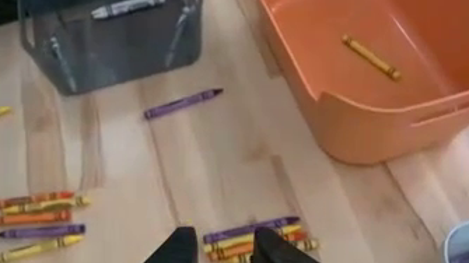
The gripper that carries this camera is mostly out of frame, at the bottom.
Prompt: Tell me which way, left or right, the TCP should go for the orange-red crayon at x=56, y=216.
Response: Looks like left.

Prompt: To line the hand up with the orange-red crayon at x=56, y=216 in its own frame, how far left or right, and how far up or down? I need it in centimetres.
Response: You'd move 14.3 cm to the left and 13.9 cm down.

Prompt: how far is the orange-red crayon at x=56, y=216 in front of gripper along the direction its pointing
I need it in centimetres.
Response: Around 31.6 cm to go.

